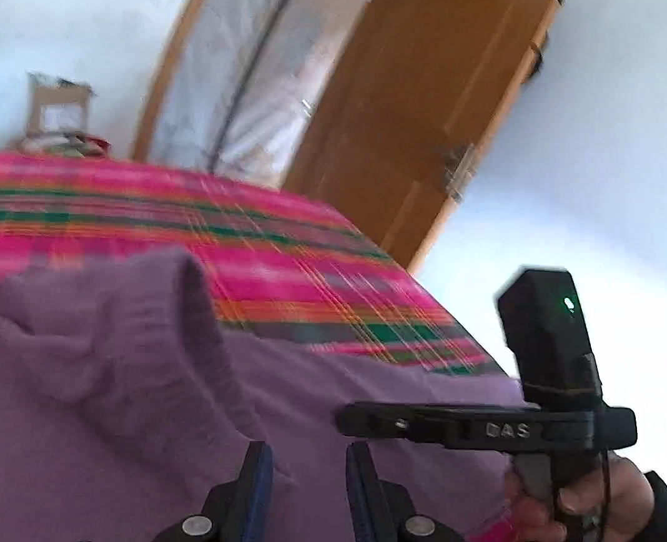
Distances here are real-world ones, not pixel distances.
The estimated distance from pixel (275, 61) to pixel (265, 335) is 169 cm.
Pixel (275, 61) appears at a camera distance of 161 cm.
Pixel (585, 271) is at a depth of 104 cm.
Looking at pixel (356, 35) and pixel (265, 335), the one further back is pixel (356, 35).
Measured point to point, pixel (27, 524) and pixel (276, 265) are 37 cm apart.
